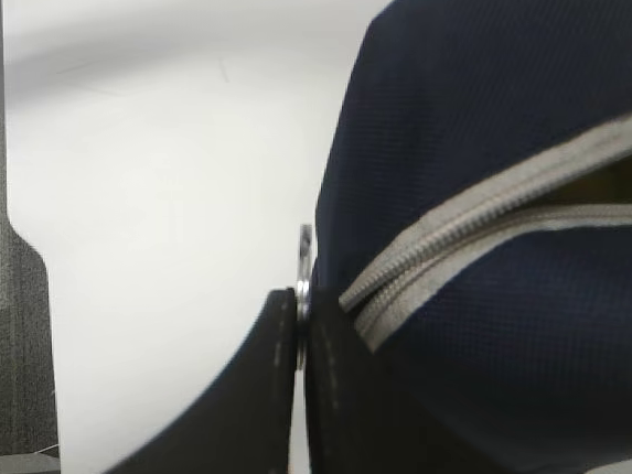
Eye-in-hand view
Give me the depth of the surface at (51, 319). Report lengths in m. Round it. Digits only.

0.34

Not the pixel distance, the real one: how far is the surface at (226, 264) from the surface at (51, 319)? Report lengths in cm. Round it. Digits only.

11

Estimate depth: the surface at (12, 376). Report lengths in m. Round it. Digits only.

1.13

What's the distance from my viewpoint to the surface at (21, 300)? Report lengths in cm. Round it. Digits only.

123

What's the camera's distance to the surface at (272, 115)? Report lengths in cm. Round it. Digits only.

42

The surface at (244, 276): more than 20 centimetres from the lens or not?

yes

